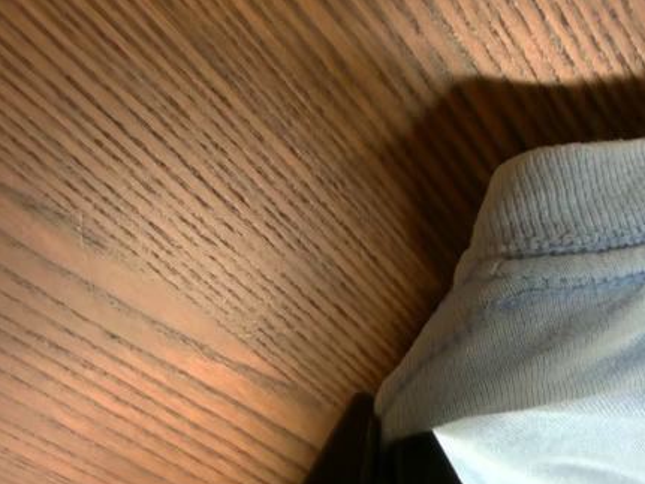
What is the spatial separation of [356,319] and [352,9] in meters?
0.075

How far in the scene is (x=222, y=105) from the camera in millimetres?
107

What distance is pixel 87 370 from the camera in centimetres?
14.4

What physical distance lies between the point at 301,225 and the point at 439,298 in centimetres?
4.1

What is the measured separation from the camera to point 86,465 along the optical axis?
0.163 meters

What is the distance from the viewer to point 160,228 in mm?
122

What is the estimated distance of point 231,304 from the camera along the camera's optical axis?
13.1 cm

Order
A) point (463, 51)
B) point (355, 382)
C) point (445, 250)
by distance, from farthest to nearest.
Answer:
point (355, 382) → point (445, 250) → point (463, 51)

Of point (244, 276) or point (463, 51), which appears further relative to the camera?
point (244, 276)

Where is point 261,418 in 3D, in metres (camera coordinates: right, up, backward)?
(-0.018, -0.053, -0.150)

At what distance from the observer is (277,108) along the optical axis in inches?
4.18

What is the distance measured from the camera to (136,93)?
0.107 m

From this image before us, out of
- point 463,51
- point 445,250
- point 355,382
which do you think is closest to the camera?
point 463,51

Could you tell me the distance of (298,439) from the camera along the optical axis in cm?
15.3

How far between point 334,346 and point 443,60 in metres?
0.079

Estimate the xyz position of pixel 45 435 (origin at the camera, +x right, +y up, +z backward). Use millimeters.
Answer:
(-83, -59, -158)

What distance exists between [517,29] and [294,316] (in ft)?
0.285

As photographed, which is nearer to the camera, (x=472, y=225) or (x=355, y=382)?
(x=472, y=225)

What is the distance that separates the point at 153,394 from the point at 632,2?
0.155 meters

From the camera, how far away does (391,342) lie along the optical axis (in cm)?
13.3

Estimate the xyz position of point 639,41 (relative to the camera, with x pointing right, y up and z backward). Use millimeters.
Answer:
(66, 42, -93)

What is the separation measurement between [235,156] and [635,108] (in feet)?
0.294

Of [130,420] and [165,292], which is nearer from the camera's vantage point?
[165,292]
